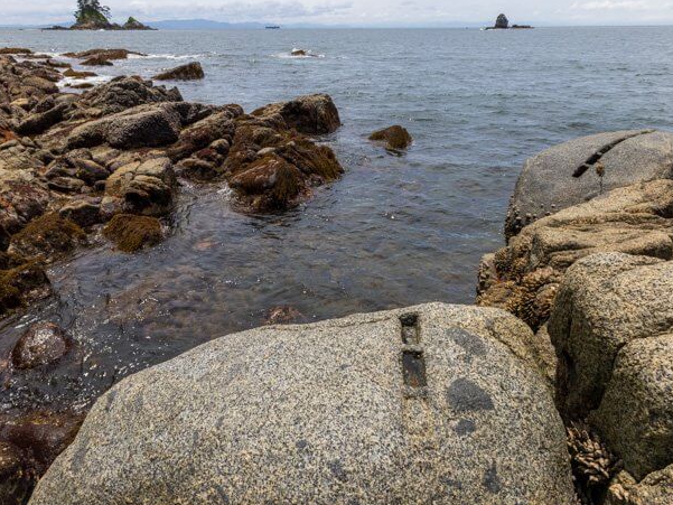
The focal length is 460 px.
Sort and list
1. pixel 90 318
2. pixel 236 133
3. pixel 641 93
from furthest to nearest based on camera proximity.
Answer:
pixel 641 93 → pixel 236 133 → pixel 90 318

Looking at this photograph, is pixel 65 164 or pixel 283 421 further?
pixel 65 164

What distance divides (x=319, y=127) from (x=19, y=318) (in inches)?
846

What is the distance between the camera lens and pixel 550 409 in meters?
5.26

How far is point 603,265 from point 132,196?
50.1 ft

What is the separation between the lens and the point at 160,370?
6236mm

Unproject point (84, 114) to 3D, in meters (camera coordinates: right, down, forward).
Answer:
(-14.72, -8.04, 26.50)

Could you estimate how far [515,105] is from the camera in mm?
38131

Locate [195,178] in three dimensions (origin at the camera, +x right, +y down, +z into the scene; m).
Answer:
(-6.33, -3.30, 20.45)

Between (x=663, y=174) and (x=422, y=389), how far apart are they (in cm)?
1180

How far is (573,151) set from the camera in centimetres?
1418

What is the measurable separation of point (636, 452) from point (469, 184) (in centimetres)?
1682

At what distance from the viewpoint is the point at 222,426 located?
502 centimetres

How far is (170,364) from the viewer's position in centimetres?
636

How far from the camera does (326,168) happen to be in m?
21.1

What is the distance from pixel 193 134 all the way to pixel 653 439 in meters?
22.9

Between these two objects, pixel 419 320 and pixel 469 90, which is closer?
pixel 419 320

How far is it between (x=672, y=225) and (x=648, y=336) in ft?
20.4

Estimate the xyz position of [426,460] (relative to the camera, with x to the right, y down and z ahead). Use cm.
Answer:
(88, 207, 460)

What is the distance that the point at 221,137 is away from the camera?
2390 centimetres

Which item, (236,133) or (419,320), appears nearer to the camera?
(419,320)

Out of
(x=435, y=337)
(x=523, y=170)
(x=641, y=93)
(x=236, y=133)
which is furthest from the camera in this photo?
(x=641, y=93)

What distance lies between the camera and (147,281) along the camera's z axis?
12.2m
